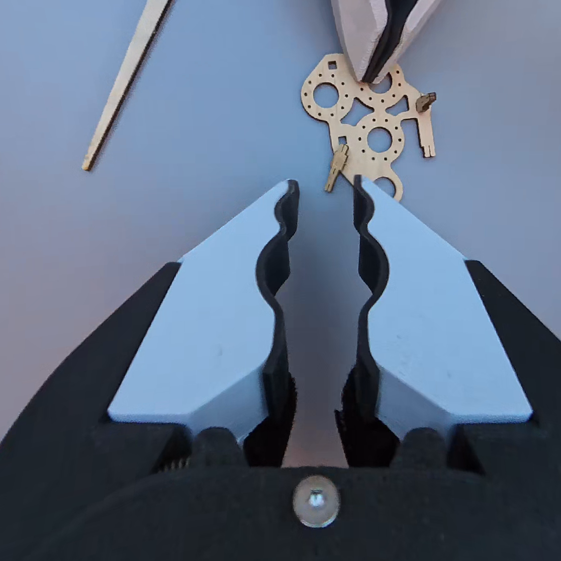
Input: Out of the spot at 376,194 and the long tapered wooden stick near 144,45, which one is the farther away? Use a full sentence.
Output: Comparing how far the spot at 376,194 and the long tapered wooden stick near 144,45 are from the camera, the farther is the long tapered wooden stick near 144,45.
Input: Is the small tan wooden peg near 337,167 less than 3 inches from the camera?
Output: No.
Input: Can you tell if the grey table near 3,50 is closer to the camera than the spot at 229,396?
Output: No.
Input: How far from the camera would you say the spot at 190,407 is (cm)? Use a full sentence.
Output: Along the camera's viewing axis, the spot at 190,407 is 7.1 centimeters out.
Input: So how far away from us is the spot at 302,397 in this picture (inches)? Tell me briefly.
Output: The spot at 302,397 is at a depth of 6.8 inches.
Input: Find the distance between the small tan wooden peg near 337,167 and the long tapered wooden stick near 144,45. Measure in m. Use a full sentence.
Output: Measured point to point, the small tan wooden peg near 337,167 and the long tapered wooden stick near 144,45 are 0.087 meters apart.
